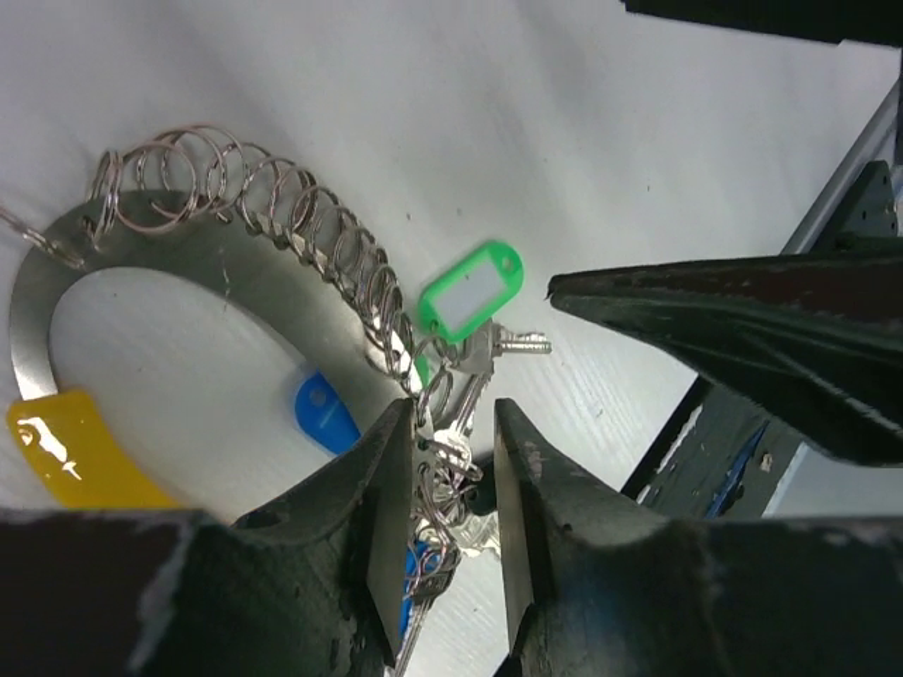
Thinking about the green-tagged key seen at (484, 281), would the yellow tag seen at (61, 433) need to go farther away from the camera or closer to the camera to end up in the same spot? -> farther
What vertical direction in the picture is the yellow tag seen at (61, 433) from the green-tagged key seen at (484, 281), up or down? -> down
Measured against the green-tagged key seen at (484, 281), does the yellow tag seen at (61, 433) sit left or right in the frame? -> left
